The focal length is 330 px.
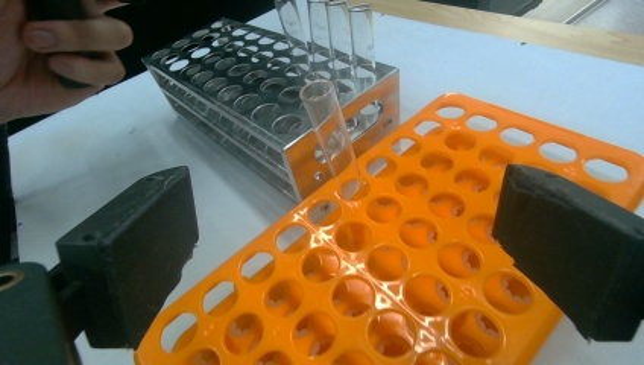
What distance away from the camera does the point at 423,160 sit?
0.20m

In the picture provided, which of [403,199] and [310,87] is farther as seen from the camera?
[403,199]

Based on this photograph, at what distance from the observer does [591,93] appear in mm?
273

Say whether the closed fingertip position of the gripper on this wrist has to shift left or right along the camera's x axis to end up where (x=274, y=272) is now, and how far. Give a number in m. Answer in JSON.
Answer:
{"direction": "left", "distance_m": 0.032}

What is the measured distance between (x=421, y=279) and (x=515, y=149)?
0.10 m

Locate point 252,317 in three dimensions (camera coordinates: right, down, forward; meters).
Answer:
(-0.031, 0.061, 0.149)

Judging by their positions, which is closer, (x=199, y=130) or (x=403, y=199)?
(x=403, y=199)

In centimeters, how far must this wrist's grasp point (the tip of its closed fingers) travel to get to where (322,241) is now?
5.9

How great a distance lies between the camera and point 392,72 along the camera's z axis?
8.68 inches

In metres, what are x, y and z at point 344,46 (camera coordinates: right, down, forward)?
(0.016, -0.095, 0.228)

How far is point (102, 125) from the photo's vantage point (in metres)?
0.40

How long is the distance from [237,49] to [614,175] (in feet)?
0.95

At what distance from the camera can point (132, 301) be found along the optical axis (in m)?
0.07

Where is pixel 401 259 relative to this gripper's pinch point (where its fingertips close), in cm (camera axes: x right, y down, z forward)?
(2.9, 2.8, 4.3)

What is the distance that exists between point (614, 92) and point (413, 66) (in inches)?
6.82

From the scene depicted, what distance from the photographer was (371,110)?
231 mm

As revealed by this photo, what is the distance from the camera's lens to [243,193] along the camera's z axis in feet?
0.90

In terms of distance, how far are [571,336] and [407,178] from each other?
0.361 ft

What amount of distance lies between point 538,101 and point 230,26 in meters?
0.30

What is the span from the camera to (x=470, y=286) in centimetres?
13.7

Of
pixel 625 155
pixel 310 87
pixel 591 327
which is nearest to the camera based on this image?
pixel 591 327

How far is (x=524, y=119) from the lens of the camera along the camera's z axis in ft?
0.64

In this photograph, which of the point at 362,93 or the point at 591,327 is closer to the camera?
the point at 591,327

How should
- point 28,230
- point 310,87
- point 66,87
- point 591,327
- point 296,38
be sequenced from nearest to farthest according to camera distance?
point 591,327 < point 310,87 < point 66,87 < point 296,38 < point 28,230

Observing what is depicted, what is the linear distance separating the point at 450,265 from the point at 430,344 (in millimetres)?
38

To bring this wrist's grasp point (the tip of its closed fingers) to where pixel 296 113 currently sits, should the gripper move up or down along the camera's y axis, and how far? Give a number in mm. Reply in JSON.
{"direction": "up", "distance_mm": 52}

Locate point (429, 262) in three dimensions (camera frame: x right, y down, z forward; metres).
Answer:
(0.049, 0.035, 0.148)
